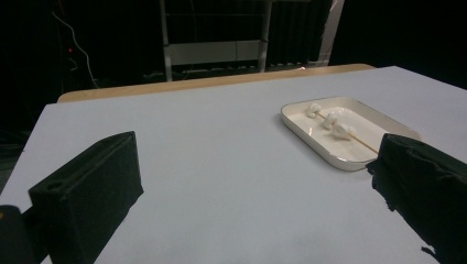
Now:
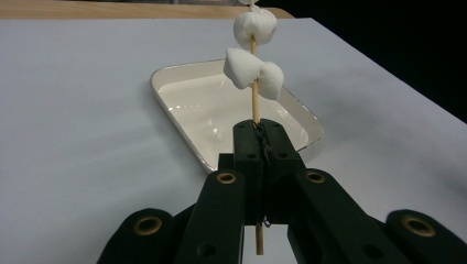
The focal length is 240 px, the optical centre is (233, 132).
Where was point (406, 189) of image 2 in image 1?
out of view
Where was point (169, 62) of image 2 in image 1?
[286, 104]
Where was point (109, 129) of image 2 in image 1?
[260, 140]
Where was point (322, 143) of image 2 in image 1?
hidden
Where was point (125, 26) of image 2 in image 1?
[252, 86]
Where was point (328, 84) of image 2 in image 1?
[423, 112]
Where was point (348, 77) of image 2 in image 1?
[445, 106]
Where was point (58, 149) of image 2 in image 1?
[236, 148]
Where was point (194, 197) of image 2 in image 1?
[324, 177]
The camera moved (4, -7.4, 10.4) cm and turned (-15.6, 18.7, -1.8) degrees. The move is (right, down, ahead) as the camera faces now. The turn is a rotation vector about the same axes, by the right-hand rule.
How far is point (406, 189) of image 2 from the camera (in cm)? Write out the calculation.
Match in image 1: out of view, so can't triangulate
Estimated depth: about 26.1 cm
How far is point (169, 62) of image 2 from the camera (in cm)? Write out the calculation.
Match in image 1: (286, 104)
Lens distortion: small
Without the rotation = (286, 104) rotated by (15.6, -18.7, 1.8) degrees = (209, 35)
Disparity in x = 209 - 169 = 40 px
Pixels from centre = 209 - 233 = -24 px
Depth = (focal length * move right - pixels from centre * move ahead) / disparity = (240 * 4 - (-24) * 10.4) / 40 = (960 - (-249.6)) / 40 = 1209.6 / 40 = 30.2 cm
